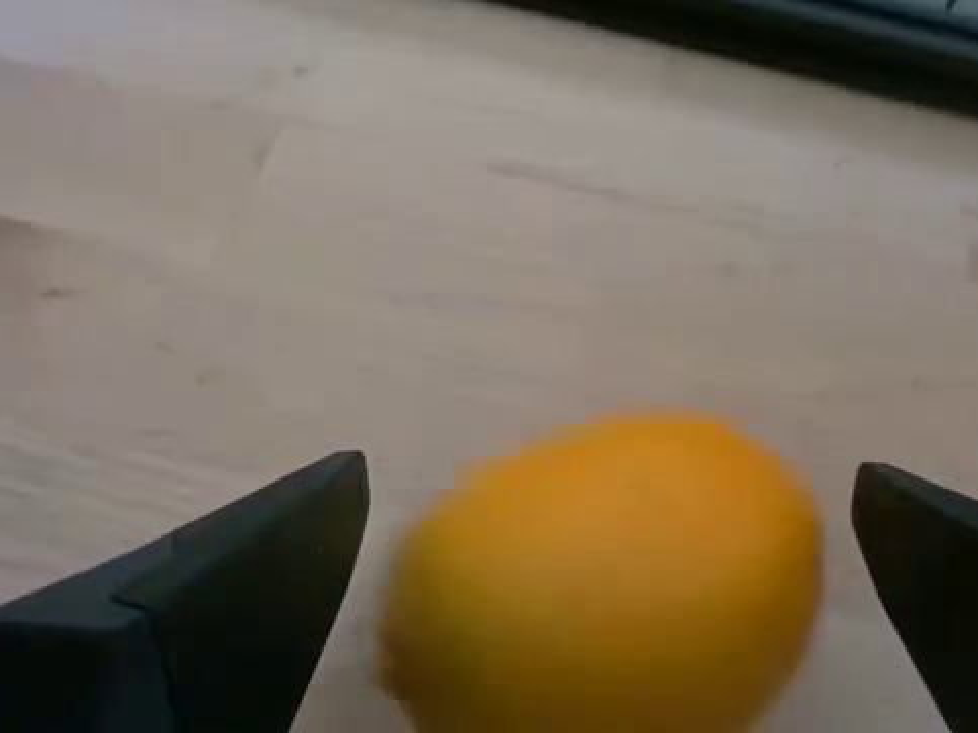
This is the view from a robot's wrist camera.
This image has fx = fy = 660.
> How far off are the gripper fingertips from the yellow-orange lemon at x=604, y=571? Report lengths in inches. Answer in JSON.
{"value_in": 0.6}
